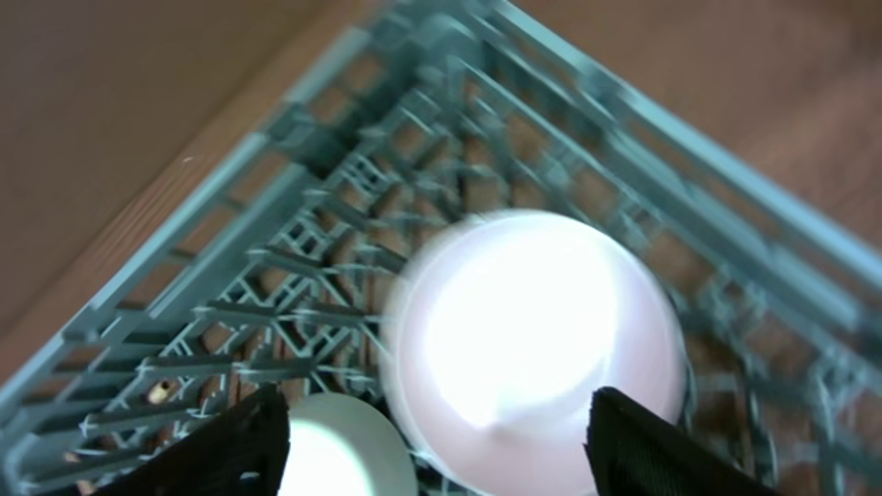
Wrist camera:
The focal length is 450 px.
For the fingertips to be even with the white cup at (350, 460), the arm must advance 9.7 cm.
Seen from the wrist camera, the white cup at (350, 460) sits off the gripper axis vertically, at 13.3 cm down.
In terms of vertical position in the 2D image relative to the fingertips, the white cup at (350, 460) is further down.
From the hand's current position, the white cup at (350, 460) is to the left.
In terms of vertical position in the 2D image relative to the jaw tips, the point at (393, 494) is further down.
